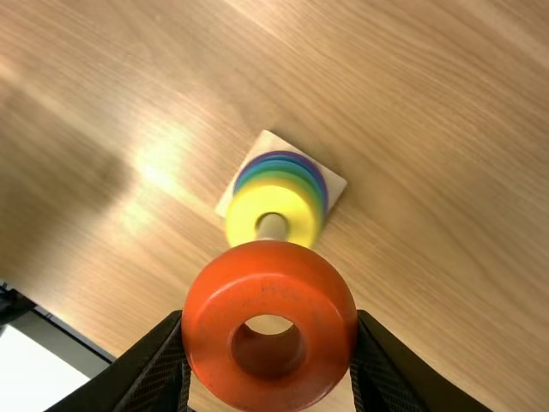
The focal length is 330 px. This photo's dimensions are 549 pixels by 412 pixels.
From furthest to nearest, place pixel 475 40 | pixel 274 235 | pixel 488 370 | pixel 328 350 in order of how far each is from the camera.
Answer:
pixel 488 370
pixel 475 40
pixel 274 235
pixel 328 350

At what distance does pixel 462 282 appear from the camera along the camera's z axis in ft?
1.015

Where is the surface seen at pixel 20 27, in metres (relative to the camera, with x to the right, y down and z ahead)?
(-0.221, -0.160, 0.293)

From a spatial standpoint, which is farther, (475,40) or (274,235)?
(475,40)

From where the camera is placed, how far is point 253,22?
283 millimetres

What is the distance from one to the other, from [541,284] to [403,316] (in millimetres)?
129

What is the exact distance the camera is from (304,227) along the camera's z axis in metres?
0.166

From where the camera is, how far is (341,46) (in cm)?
28.2

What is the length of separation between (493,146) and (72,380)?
1.552 ft

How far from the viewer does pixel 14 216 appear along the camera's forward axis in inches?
12.60

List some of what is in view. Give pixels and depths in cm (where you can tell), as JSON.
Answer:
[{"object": "wooden peg", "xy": [271, 227], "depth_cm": 15.9}, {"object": "yellow ring", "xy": [244, 213]}, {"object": "orange ring", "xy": [206, 296]}]

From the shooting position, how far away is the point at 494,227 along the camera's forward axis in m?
0.300

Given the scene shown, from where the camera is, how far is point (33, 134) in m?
0.307

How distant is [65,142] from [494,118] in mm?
385

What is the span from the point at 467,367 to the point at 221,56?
37.4 centimetres

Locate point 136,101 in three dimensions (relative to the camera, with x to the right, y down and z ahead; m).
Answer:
(-0.119, -0.095, 0.298)

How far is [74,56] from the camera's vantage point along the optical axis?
0.294 meters

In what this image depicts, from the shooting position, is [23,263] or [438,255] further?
[23,263]
